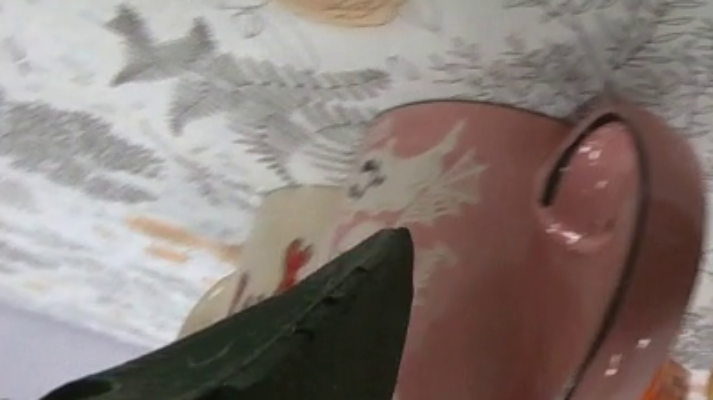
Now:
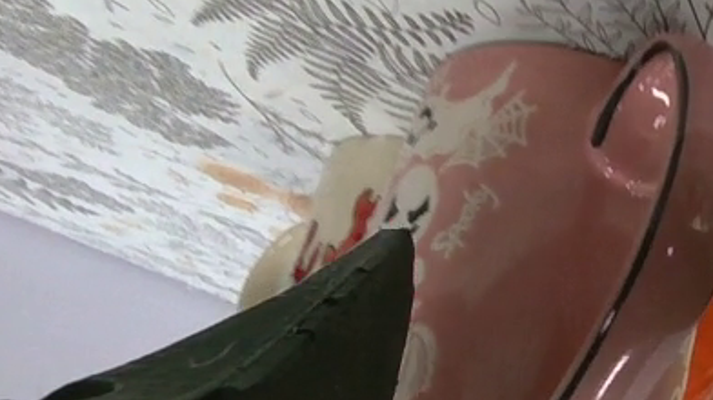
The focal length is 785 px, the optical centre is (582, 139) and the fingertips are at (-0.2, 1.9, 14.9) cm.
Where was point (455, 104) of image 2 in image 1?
[402, 160]
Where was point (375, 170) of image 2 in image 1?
[307, 219]
